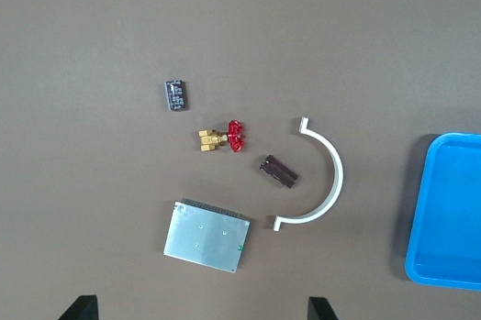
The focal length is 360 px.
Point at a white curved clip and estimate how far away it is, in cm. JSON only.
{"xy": [339, 173], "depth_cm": 59.0}
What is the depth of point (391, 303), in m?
0.651
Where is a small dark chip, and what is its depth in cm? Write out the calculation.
Location: (173, 86)
Edge pixels: (173, 80), (178, 110)
Size in pixels = √((178 − 173)² + (110 − 80)²) = 30 px
Real size ≈ 5.0 cm
Depth = focal length × real size / size in pixels = 360 × 5.0 / 30 = 60.0 cm
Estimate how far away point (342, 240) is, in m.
0.634
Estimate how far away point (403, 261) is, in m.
0.636
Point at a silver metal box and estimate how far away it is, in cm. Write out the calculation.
Location: (206, 235)
Edge pixels: (170, 225), (243, 245)
Size in pixels = √((243 − 170)² + (245 − 225)²) = 76 px
Real size ≈ 13.0 cm
Depth = focal length × real size / size in pixels = 360 × 13.0 / 76 = 61.6 cm
